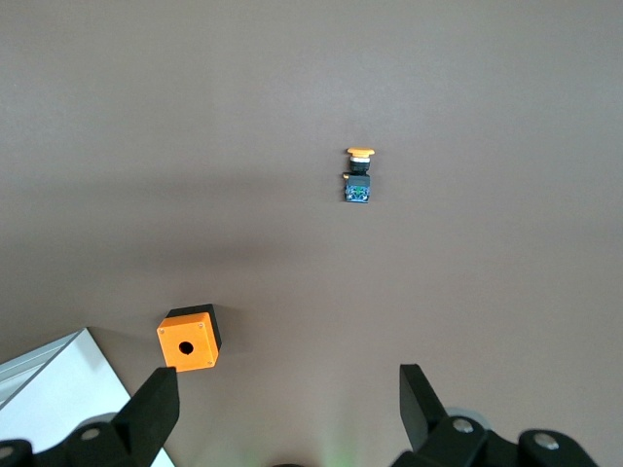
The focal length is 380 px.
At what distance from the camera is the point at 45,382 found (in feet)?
1.604

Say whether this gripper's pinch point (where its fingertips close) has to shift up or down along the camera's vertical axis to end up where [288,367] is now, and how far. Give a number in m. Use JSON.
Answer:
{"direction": "down", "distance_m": 0.168}

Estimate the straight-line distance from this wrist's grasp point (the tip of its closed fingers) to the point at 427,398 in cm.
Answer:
6.6

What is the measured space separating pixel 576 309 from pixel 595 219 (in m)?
0.159

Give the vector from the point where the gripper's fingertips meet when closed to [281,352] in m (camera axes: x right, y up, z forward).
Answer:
(-0.043, -0.140, 0.475)

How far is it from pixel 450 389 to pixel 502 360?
0.106m

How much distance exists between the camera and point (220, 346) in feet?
2.069

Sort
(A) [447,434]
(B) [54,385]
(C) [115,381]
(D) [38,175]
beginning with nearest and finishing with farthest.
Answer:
1. (A) [447,434]
2. (B) [54,385]
3. (D) [38,175]
4. (C) [115,381]

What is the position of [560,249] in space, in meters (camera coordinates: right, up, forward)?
(0.403, -0.024, 0.611)

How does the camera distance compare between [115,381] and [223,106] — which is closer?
[223,106]

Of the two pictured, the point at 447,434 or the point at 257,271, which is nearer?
the point at 447,434

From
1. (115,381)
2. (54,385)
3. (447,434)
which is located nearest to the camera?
(447,434)

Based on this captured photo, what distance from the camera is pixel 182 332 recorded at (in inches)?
21.90

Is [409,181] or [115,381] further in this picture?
[115,381]

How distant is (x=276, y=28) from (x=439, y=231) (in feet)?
1.250

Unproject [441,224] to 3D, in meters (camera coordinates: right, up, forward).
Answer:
(0.201, 0.017, 0.592)

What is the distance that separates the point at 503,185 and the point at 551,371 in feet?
1.180

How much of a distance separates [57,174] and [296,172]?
35.1 cm

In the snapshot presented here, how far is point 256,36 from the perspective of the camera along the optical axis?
51.3 cm

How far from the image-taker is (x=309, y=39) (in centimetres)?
51.6

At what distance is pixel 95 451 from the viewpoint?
0.098 meters

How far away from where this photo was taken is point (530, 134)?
56.1 cm

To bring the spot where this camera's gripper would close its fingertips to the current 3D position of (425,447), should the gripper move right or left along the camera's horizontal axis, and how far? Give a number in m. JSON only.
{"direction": "right", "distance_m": 0.041}

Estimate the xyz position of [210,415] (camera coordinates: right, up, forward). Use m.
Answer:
(-0.183, -0.322, 0.667)

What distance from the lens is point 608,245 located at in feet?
2.009

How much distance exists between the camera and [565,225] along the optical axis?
23.64 inches

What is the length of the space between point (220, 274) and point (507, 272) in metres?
0.468
